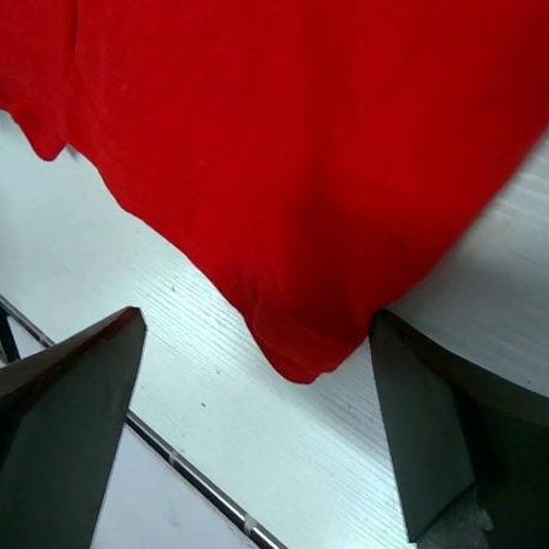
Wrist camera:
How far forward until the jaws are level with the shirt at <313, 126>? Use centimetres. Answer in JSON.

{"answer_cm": 3}

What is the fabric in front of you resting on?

The fabric is resting on a pale, faintly grained surface.

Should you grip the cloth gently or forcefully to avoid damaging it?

Gently

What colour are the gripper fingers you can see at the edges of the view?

Dark grey or black

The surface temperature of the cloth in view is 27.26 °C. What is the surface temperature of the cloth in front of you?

The surface temperature of the cloth is 27.26 °C.

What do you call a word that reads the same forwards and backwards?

A palindrome

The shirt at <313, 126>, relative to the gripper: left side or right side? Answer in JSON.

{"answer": "right"}

